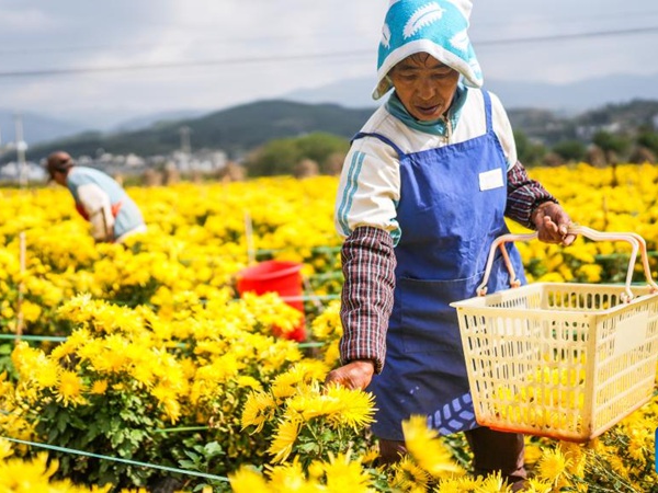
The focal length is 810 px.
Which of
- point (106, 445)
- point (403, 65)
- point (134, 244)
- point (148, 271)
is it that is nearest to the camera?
point (403, 65)

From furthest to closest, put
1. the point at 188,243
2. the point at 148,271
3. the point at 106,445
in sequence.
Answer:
the point at 188,243 > the point at 148,271 > the point at 106,445

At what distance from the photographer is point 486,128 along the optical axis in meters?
2.19

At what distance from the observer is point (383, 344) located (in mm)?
1737

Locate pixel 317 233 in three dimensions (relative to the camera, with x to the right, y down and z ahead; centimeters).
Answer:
(-10, -10, 661)

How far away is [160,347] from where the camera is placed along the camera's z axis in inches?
108

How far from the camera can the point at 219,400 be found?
2610mm

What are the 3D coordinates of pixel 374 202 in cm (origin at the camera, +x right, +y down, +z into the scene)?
(11, -10, 191)

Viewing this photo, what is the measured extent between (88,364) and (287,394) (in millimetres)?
1056

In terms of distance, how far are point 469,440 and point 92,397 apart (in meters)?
1.12

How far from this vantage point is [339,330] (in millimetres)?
2866

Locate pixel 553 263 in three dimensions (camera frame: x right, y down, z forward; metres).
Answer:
(1.51, 0.11, 5.55)

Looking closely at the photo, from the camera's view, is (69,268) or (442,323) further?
(69,268)

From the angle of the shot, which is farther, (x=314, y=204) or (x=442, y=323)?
(x=314, y=204)

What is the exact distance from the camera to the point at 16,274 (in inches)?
193

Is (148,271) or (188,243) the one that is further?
(188,243)

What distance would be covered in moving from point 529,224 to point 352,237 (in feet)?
2.14

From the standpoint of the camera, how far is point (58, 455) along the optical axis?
243 cm

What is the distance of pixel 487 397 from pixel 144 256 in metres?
2.86

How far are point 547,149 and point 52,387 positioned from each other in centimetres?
4299

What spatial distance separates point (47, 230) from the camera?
614 centimetres

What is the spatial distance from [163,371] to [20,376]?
26.4 inches

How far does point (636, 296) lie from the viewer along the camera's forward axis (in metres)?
2.12
